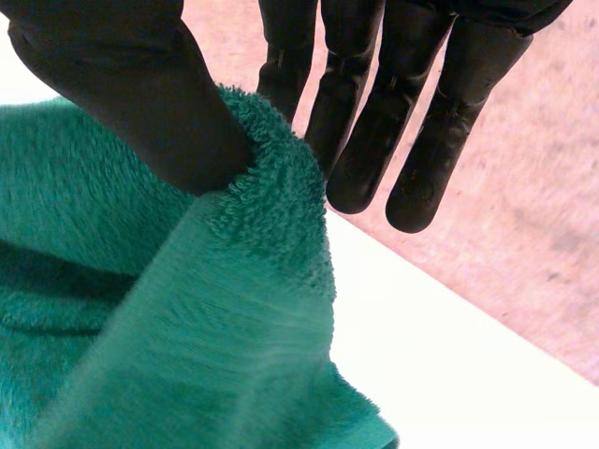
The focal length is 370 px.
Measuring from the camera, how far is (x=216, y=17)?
2.321 feet

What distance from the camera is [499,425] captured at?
0.38 meters

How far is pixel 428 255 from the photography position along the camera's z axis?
1.998ft

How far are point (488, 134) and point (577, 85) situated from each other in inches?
4.60

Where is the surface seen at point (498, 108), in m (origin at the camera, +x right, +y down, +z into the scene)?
(0.291, -0.162, 0.526)

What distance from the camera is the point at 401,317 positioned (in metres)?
0.49

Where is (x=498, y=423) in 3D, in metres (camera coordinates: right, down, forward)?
(0.213, 0.213, 0.385)

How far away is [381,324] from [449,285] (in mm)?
202

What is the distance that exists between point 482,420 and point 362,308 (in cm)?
17.2

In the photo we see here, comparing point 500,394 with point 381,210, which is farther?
point 381,210

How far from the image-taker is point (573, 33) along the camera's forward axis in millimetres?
474

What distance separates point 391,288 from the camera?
534 mm

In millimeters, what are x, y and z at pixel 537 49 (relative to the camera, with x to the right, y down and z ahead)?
(326, -233, 493)

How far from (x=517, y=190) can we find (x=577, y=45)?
0.648 ft

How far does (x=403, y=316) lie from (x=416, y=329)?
2.2 cm

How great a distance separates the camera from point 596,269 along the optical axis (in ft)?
1.67

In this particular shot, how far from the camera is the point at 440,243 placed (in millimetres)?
597

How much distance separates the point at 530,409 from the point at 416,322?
15.4 centimetres

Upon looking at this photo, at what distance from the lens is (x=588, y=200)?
0.50 m
